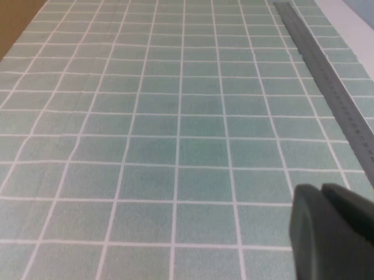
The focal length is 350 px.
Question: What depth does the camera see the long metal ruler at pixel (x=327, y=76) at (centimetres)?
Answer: Approximately 43.2 cm.

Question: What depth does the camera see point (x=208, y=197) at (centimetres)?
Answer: Approximately 28.8 cm.

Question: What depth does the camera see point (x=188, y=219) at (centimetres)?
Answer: Approximately 27.1 cm.

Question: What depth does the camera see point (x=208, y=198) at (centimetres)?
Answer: Approximately 28.7 cm.

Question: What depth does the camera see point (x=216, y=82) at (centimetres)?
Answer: Approximately 42.0 cm.

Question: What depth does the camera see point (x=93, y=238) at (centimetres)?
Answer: Approximately 25.7 cm.

